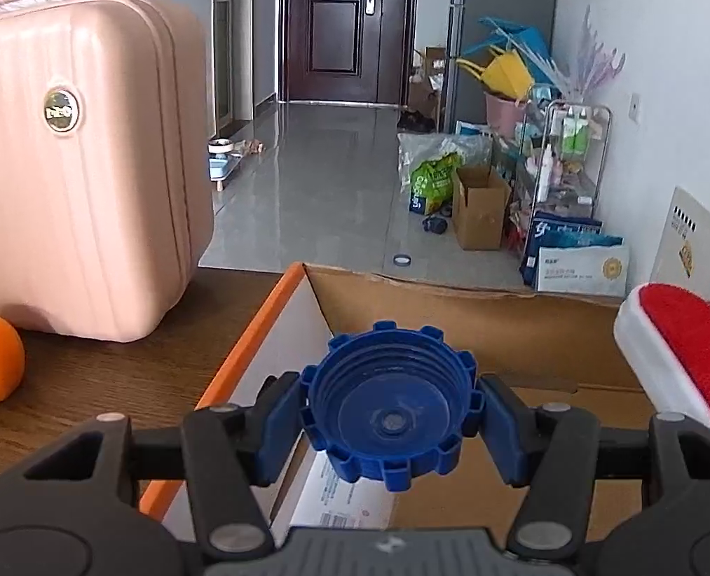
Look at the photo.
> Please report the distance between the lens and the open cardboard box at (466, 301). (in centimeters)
I'd estimate 31.5 centimeters.
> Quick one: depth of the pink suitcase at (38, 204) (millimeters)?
Somewhere near 284 millimeters.
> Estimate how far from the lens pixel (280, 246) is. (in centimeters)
It's 218.9 centimeters away.
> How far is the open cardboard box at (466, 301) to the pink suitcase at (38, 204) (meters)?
Roughly 0.276 meters.
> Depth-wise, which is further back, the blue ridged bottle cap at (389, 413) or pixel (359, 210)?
Pixel (359, 210) sits farther back.
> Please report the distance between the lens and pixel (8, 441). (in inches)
About 10.6 inches from the camera.
